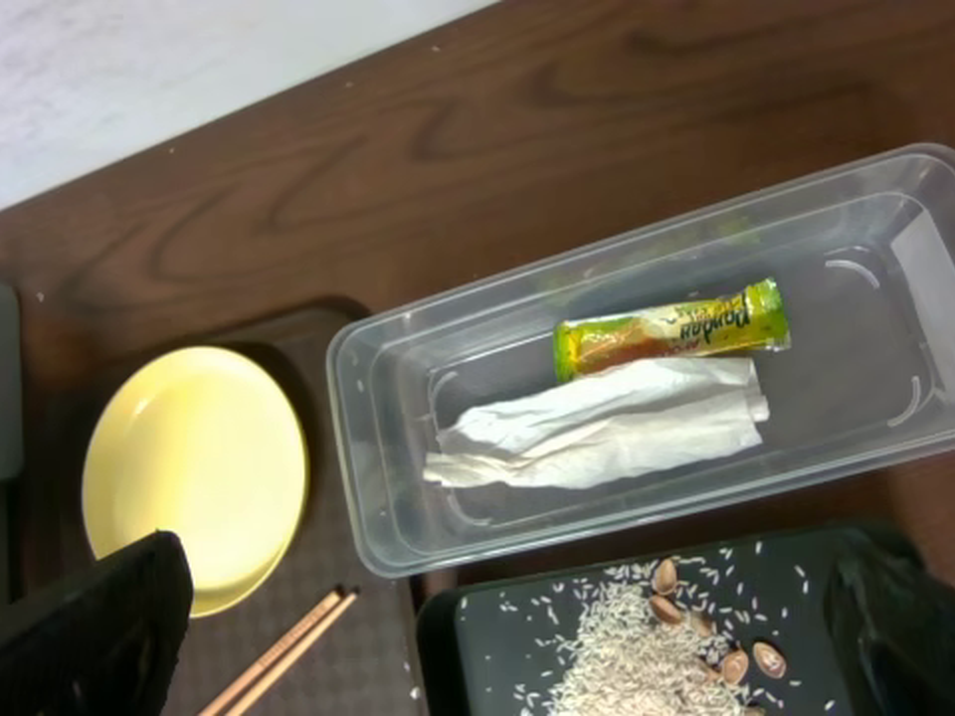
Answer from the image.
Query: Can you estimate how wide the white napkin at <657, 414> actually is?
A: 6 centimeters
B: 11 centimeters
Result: A
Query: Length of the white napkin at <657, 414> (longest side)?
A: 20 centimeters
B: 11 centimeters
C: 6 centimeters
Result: A
